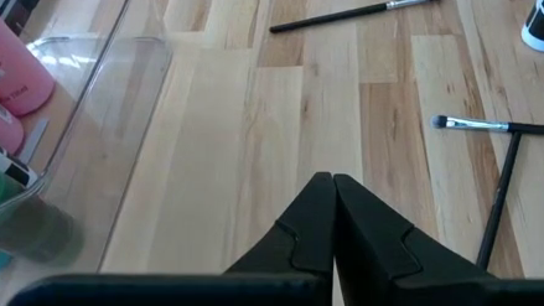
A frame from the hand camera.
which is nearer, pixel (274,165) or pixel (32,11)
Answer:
pixel (274,165)
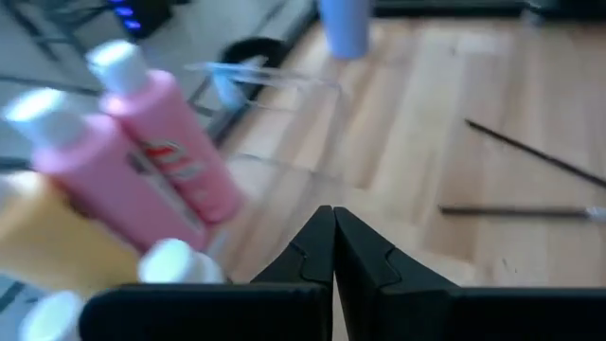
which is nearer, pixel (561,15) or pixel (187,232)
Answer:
pixel (187,232)
